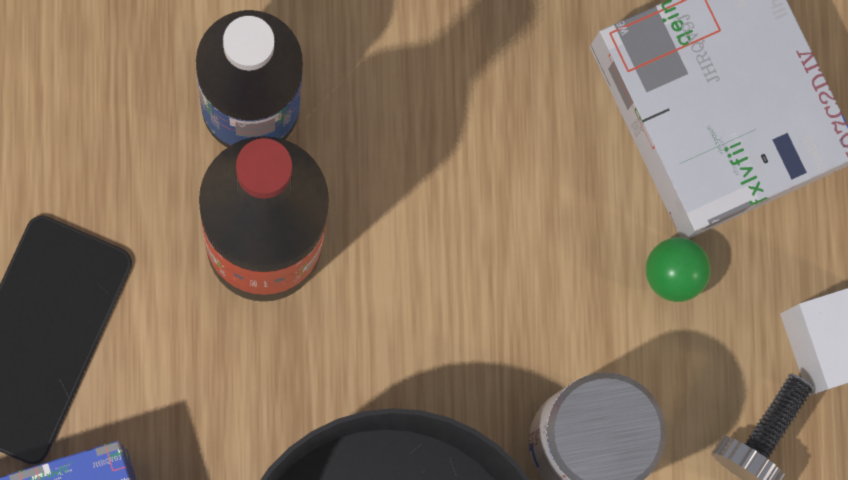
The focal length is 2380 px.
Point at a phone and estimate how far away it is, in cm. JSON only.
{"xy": [51, 328], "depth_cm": 155.0}
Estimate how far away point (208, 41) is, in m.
1.445
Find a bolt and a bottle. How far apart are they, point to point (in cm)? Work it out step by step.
Bolt: pixel (764, 435), depth ≈ 154.9 cm
Bottle: pixel (249, 77), depth ≈ 142.4 cm
Gap in the image plane ≈ 39.6 cm
Depth gap = 154.9 - 142.4 = 12.5 cm
Total distance = sqrt(gap in the image plane^2 + depth gap^2) = sqrt(39.6^2 + 12.5^2) = 41.5 cm
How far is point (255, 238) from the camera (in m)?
1.362
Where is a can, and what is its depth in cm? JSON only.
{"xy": [598, 431], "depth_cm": 146.2}
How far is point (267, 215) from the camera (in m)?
1.341
